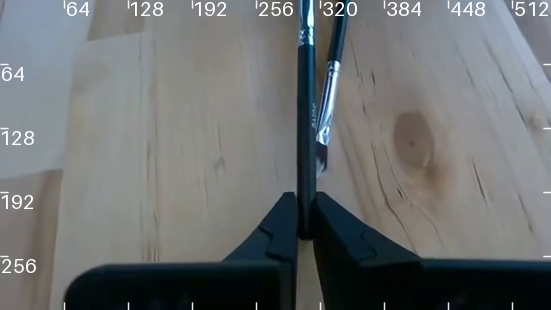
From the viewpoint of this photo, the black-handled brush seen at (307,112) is 10.6 cm away.
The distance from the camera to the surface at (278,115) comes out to 11.6 cm.
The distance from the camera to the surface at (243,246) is 6.4 cm.
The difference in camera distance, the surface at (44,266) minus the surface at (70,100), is -2.2 cm.
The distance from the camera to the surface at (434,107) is 11.3 cm.
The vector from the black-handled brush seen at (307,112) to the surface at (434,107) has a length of 5.3 cm.
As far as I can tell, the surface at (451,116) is 11.1 cm from the camera.
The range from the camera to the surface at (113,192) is 11.1 cm.
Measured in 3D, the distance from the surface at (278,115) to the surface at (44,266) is 10.6 cm.
